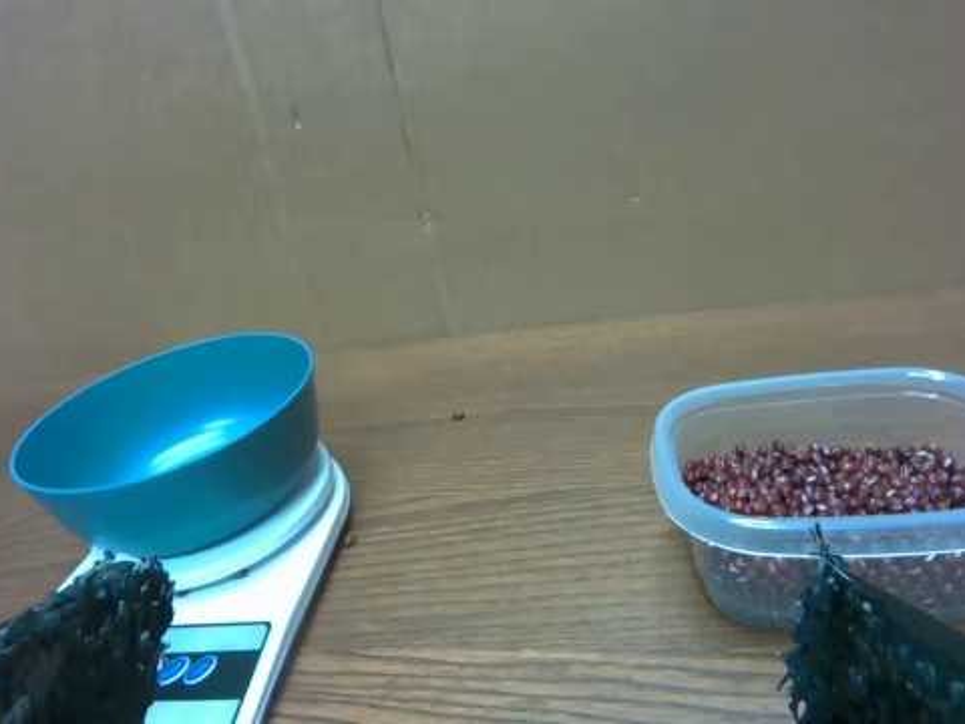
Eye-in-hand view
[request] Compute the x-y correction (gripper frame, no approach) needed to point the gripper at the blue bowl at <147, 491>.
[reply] 0.162 metres to the left / 0.113 metres down
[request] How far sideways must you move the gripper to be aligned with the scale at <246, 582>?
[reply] 0.129 metres to the left
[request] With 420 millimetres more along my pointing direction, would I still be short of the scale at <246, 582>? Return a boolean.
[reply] false
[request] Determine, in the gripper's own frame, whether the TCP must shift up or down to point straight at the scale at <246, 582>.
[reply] down
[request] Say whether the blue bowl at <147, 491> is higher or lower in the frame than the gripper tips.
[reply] higher
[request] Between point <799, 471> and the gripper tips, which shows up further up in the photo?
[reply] point <799, 471>
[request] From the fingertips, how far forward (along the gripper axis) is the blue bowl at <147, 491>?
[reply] roughly 0.179 metres
